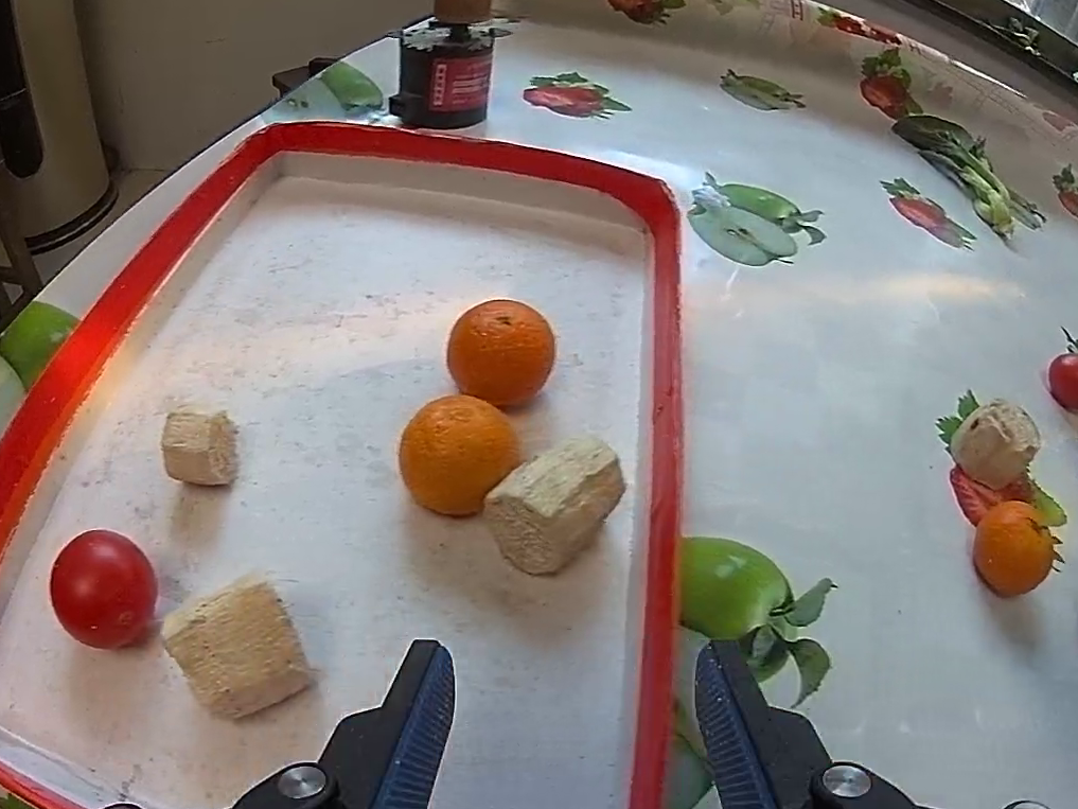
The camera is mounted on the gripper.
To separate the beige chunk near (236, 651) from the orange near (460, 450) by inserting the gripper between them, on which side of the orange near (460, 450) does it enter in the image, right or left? left
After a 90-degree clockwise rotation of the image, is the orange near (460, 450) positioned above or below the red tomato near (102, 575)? below
